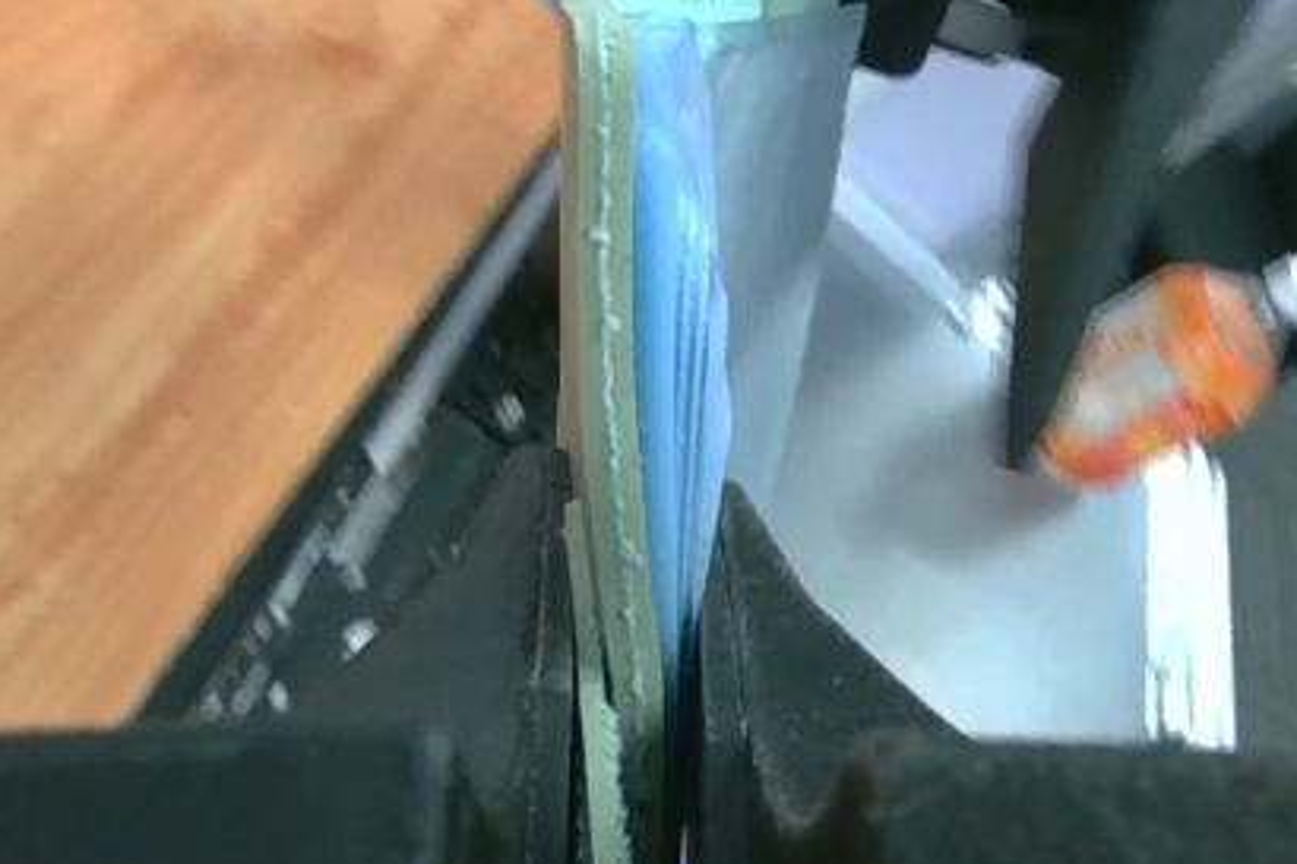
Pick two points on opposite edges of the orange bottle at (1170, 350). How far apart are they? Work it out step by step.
Physical size ≈ 10.8 cm
Endpoints: (1138, 286), (1215, 438)
Apparent size = √((1215 − 1138)² + (438 − 286)²) = 170 px
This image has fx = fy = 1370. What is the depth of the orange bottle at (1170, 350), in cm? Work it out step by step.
Distance from the camera = focal length × physical size / apparent size = 1370 × 10.8 / 170 = 87.0 cm
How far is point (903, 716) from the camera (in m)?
0.081
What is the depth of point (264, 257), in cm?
62.3
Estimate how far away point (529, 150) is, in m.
0.777
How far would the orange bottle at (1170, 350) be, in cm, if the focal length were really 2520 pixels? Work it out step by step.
Distance from the camera = focal length × physical size / apparent size = 2520 × 10.8 / 170 = 160.1 cm
